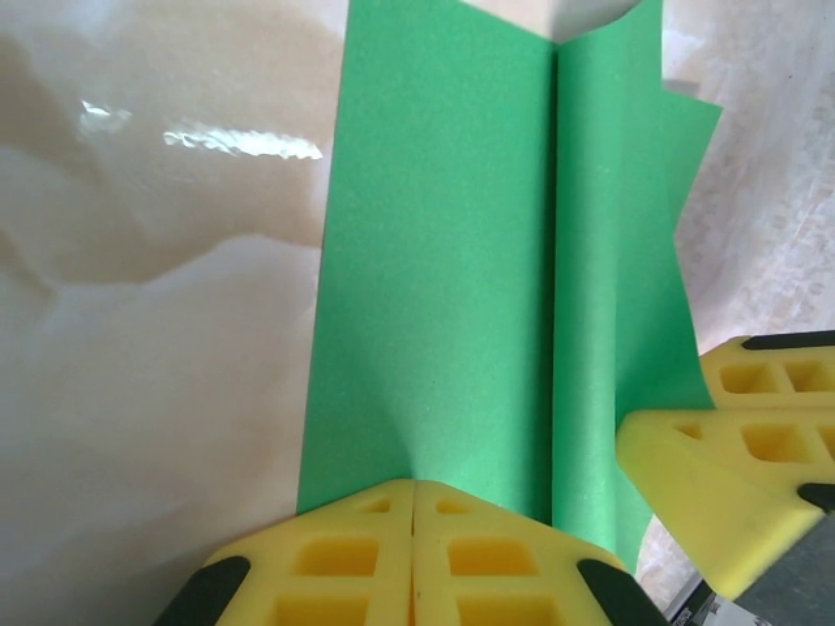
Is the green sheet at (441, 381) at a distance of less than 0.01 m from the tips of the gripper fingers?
No.

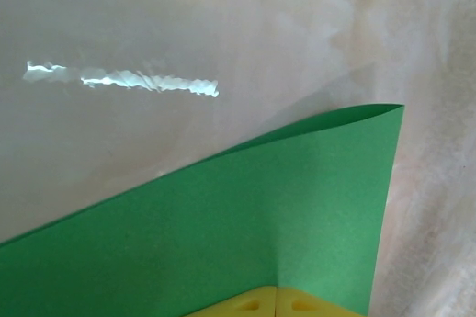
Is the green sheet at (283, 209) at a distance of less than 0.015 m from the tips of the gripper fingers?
No.

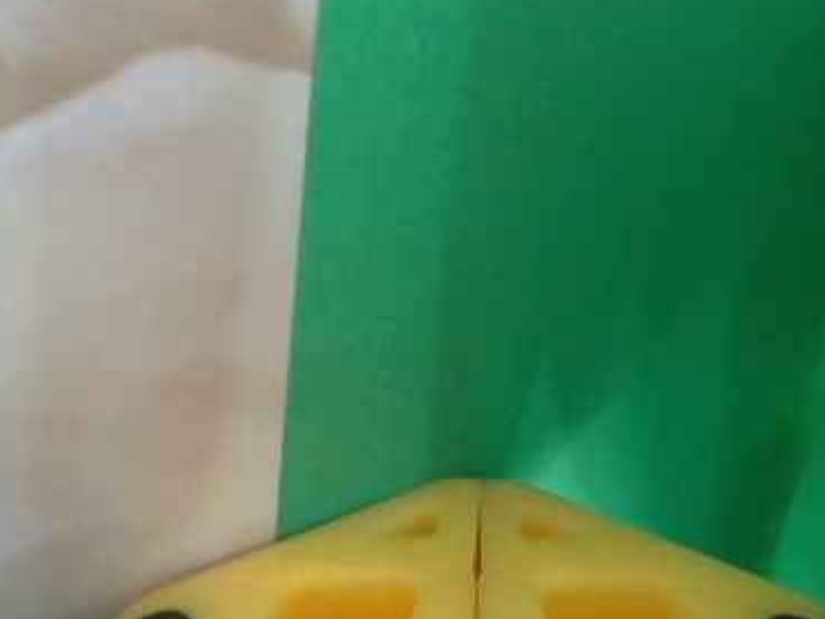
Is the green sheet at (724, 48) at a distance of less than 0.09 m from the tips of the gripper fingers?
Yes.

